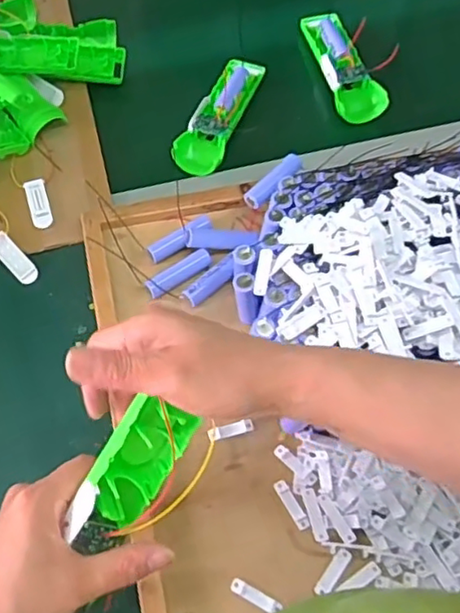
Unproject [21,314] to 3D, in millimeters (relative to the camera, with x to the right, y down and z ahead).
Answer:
(-199, 7, 550)

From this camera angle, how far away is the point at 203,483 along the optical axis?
0.485 m

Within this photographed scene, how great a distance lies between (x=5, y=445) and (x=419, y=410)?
34.7cm

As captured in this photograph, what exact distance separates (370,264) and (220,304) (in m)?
0.137

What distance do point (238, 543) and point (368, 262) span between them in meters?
0.235

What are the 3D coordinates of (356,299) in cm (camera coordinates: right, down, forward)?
(9.0, -0.7, 48.2)

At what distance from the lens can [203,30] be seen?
1020mm

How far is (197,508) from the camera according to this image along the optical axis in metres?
0.481

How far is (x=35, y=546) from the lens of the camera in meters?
0.329

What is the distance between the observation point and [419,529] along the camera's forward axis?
0.485 metres

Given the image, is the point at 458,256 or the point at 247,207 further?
the point at 247,207

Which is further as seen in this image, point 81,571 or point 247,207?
point 247,207

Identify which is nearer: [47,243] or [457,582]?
[457,582]

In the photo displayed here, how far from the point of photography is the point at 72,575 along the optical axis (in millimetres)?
332

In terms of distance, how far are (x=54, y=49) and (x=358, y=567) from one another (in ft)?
1.864

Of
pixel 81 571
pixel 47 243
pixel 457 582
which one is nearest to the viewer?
pixel 81 571

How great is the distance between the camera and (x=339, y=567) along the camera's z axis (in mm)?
476

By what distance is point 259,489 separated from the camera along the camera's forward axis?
0.496 metres

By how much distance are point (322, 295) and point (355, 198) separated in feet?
0.329

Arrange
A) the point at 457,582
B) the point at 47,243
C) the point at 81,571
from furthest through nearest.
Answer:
the point at 47,243, the point at 457,582, the point at 81,571

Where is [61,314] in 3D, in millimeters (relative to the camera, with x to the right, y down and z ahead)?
(-161, 7, 554)

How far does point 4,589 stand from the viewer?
32.3 centimetres

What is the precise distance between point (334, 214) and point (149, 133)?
697 mm
